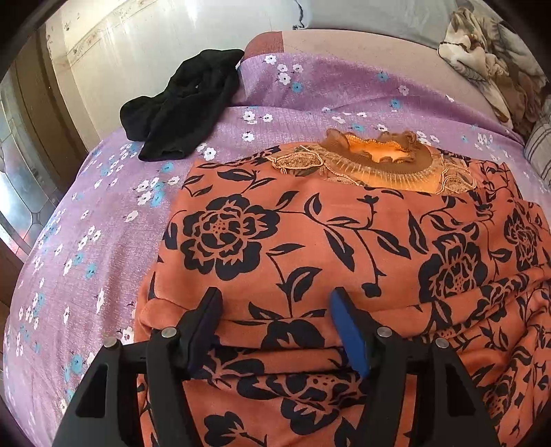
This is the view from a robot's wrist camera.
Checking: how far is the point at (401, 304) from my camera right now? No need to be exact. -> From the look of it, the point at (401, 304) is 0.10m from the camera.
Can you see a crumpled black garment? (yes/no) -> Yes.
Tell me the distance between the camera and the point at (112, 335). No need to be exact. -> The camera sees the point at (112, 335) at a depth of 0.12m.
